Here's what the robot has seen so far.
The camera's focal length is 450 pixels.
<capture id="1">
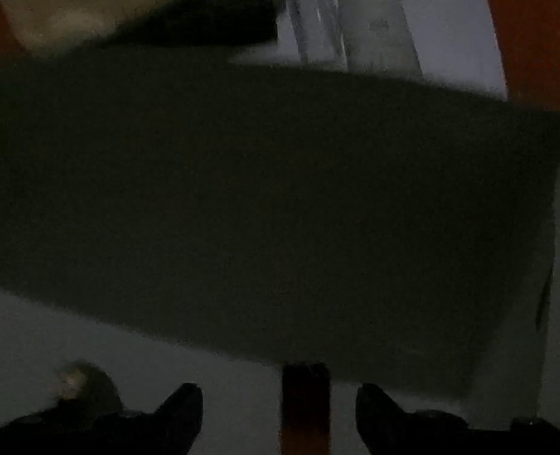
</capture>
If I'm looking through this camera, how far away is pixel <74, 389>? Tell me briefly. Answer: 238 millimetres.
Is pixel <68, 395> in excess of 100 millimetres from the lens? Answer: Yes.
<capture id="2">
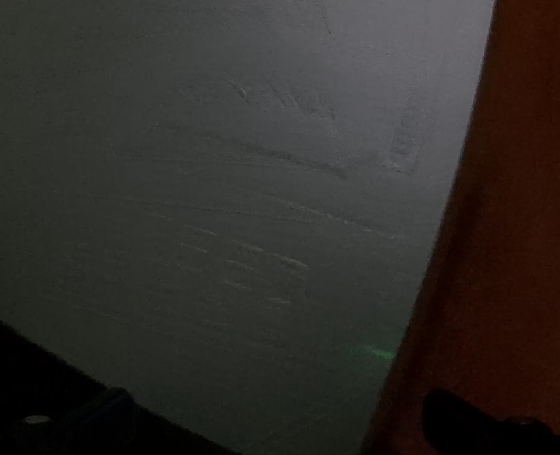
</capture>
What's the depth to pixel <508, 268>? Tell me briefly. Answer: Looks like 293 millimetres.
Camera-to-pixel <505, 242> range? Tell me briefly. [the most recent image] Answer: Close to 301 millimetres.
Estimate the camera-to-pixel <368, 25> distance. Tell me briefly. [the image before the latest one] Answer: It's 316 millimetres away.
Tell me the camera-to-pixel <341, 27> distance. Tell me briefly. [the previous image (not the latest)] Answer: Looks like 318 millimetres.
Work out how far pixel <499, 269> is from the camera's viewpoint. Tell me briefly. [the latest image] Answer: I'd estimate 294 millimetres.
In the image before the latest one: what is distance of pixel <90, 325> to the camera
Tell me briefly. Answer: Approximately 273 millimetres.
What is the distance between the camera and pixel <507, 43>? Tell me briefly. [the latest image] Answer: Pixel <507, 43> sits about 353 millimetres away.
